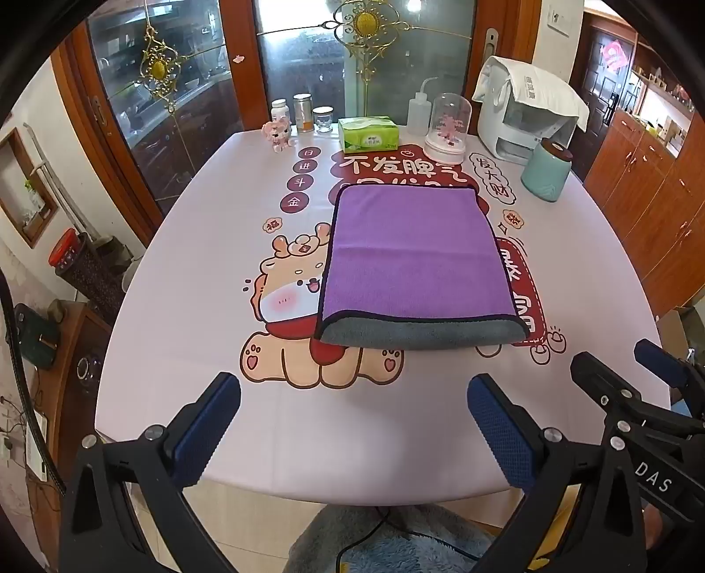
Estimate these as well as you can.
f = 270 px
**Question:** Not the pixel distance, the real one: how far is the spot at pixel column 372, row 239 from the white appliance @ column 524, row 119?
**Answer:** 57.3 centimetres.

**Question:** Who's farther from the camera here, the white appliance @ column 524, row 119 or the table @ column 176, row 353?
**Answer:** The white appliance.

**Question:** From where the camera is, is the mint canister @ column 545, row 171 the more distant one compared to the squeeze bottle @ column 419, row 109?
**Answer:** No.

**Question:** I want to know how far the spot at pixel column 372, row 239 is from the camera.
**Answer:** 42.7 centimetres.

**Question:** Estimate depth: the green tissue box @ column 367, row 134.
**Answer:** 54.5 centimetres.

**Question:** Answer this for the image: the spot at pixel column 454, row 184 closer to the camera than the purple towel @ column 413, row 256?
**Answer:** No.

